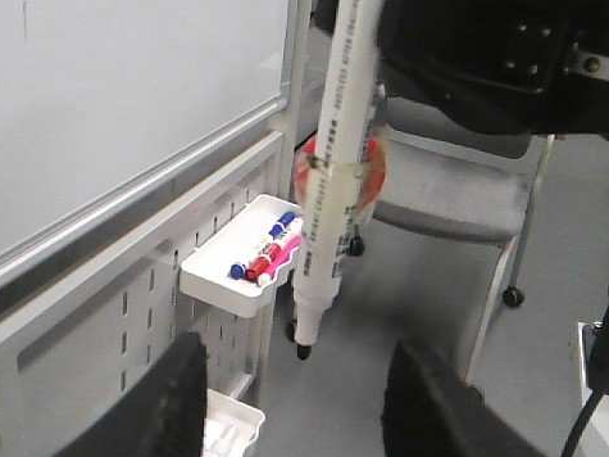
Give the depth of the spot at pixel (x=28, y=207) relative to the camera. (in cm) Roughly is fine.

approximately 38cm

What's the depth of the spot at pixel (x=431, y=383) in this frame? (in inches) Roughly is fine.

approximately 4in

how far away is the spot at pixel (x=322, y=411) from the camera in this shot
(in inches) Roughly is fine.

approximately 57in

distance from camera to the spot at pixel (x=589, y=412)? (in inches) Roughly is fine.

approximately 16in

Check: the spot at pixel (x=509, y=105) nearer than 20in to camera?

yes

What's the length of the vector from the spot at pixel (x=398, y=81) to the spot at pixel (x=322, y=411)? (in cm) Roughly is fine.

approximately 132cm

